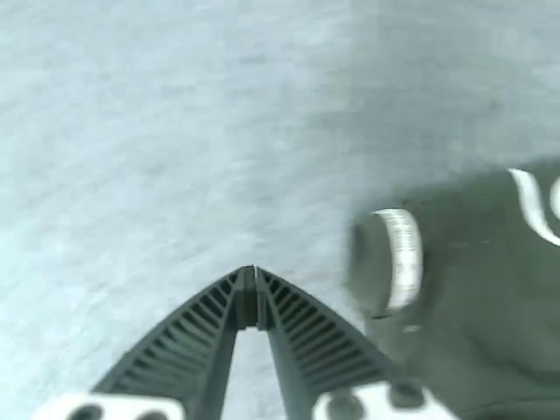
Query: Hey, which is nearer the camera, the spot at (x=297, y=368) or the spot at (x=146, y=164)?
Result: It looks like the spot at (x=297, y=368) is nearer.
Query: How far from the camera would you say the spot at (x=224, y=116) is?
Result: It's about 25.7 cm away.
Query: please estimate depth for the spot at (x=409, y=314)
Result: It's about 23.7 cm away.
Query: What distance separates the spot at (x=96, y=171) from the spot at (x=297, y=368)?
Result: Roughly 23.0 cm in a straight line.
Query: I want to know how far the spot at (x=222, y=32) is from the camera.
Result: The depth is 25.7 cm.
Query: distance from camera to the spot at (x=76, y=169)?
Result: About 27.0 cm from the camera.
